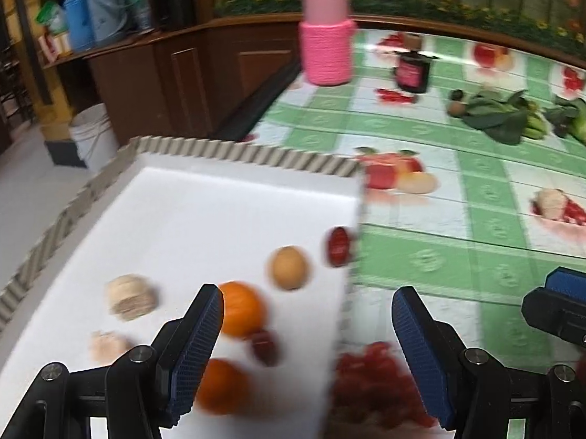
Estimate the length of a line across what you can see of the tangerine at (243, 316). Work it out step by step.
Real size ~ 3.2 cm
Edges: (241, 282), (245, 338)
Apparent size = sqrt((245 - 241)**2 + (338 - 282)**2) = 56 px
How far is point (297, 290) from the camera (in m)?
0.208
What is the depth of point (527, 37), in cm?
99.6
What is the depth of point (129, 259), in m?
0.221
